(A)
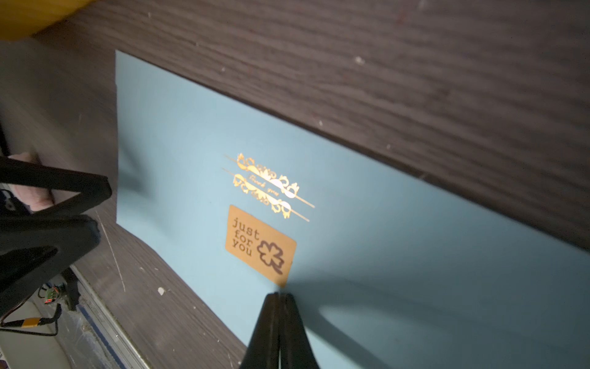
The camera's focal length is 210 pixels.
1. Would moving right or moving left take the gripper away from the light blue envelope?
Left.
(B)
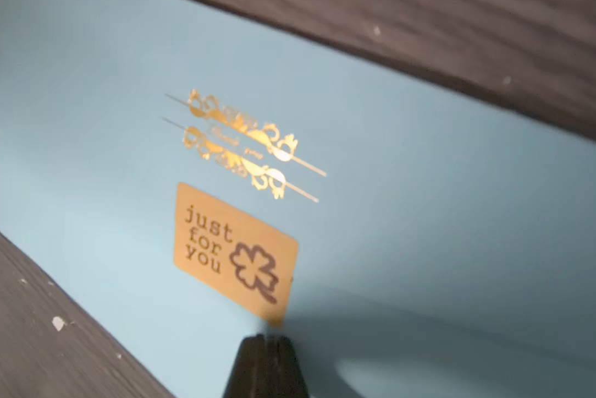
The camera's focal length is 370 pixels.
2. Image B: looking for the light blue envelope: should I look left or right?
Right.
